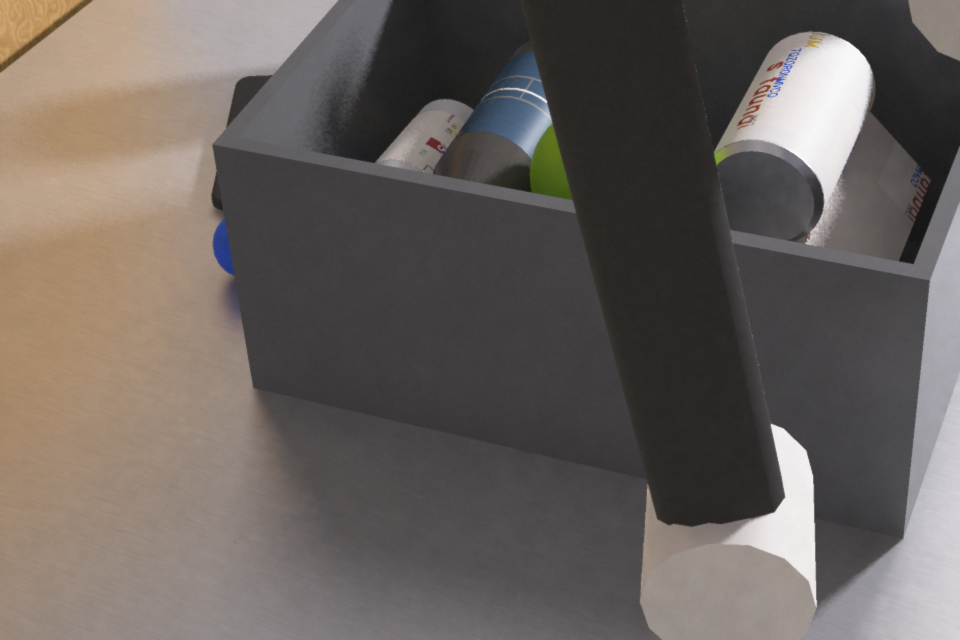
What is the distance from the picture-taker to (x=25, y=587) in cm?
106.2

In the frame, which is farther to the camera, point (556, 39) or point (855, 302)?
point (855, 302)

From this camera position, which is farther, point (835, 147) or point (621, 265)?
point (835, 147)

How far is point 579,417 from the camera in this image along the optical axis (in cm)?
109.0

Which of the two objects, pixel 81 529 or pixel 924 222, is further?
pixel 924 222

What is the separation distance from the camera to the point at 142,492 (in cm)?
111.4

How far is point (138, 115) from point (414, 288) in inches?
16.18

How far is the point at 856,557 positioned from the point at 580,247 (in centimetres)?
21.6

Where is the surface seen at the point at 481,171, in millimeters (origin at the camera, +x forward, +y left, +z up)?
(1106, -1, 81)

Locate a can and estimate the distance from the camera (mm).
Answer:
[793,135], 1060 mm

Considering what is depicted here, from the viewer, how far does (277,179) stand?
1068 millimetres

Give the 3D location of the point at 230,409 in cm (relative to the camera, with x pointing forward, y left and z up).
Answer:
(116.4, 14.3, -5.1)

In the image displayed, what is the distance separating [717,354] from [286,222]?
1.232 feet

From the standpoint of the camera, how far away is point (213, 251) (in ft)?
4.211

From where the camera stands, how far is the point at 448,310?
1.079m

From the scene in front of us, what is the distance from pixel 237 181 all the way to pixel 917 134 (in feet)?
1.333

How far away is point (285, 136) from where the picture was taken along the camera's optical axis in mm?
1129

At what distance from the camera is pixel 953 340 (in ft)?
3.575
